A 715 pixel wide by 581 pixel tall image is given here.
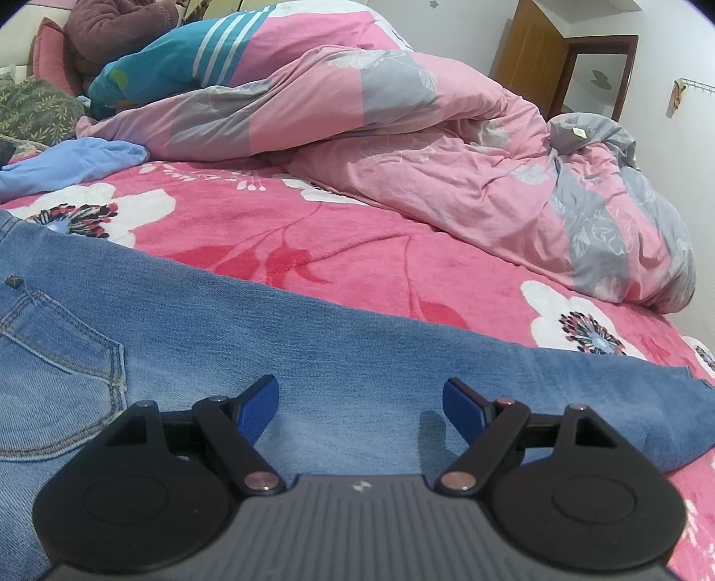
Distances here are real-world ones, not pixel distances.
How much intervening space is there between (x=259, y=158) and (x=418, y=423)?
48.7 cm

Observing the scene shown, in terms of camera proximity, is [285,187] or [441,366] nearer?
[441,366]

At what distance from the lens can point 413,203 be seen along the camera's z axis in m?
0.464

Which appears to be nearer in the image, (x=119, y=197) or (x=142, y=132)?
(x=119, y=197)

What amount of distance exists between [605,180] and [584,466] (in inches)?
28.54

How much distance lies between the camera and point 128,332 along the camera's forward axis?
14.1 cm

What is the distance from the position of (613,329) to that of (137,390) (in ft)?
1.756

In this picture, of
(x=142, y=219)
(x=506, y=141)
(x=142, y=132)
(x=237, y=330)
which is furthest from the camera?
(x=506, y=141)

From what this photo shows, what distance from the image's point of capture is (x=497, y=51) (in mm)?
1713

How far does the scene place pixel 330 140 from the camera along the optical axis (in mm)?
487

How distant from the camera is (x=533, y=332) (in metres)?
0.299

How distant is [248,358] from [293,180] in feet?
1.304

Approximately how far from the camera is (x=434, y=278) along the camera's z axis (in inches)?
12.85

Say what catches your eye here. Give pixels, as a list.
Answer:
- light blue garment (76,161)
- stitched back pocket (58,380)

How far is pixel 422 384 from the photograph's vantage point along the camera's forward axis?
0.181 metres

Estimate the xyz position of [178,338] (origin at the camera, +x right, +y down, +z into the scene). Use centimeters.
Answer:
(-9.2, 1.6, 15.2)

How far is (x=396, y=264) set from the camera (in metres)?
0.325

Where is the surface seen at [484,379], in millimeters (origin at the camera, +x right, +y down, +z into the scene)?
(79, 46, 199)
